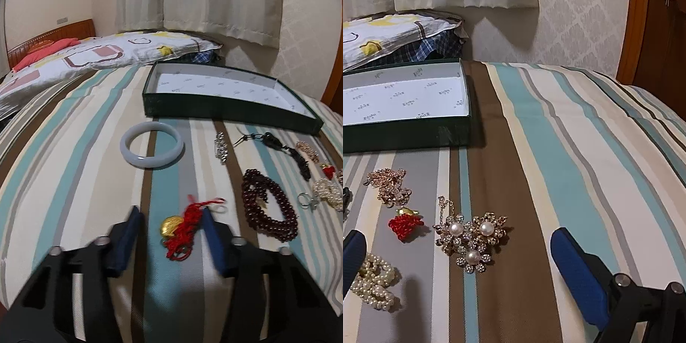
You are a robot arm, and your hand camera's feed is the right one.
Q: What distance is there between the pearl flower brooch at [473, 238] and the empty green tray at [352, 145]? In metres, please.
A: Around 0.165 m
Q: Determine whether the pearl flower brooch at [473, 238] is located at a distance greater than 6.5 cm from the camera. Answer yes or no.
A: Yes
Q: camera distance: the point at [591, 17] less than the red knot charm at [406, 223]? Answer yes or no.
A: No
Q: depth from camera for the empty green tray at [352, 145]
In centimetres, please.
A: Around 19.2 cm
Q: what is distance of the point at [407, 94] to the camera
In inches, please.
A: Around 12.2 in
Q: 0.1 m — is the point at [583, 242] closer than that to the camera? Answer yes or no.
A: No
